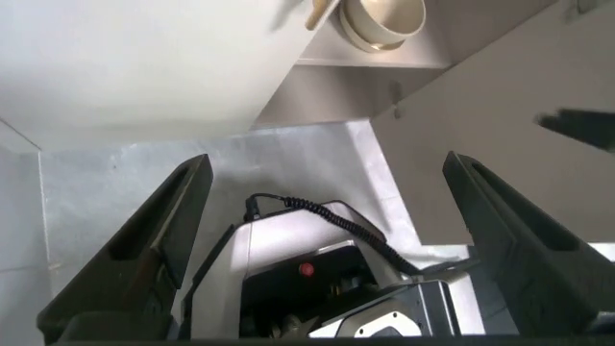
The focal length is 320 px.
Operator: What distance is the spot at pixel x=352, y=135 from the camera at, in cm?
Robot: Maybe 97.7 cm.
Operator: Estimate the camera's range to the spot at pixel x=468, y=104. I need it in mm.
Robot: It's 627 mm away.
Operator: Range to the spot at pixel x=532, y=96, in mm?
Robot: 524 mm, roughly.
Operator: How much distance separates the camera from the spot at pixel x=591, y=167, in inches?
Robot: That's 19.2 in.
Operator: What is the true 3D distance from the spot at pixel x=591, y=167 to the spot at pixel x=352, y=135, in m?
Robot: 0.590 m
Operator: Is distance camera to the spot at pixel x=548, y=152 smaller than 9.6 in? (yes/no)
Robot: no
